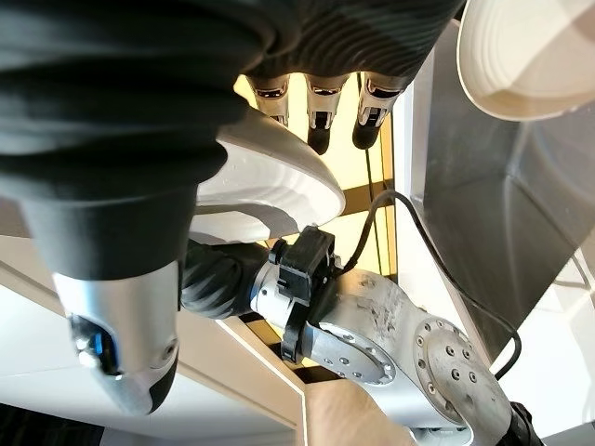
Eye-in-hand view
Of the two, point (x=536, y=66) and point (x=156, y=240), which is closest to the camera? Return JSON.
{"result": "point (x=156, y=240)"}
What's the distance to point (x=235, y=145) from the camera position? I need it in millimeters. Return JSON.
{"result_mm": 98}
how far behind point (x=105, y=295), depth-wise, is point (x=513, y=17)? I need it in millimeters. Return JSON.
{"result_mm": 207}
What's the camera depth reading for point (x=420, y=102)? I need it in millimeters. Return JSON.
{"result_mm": 513}
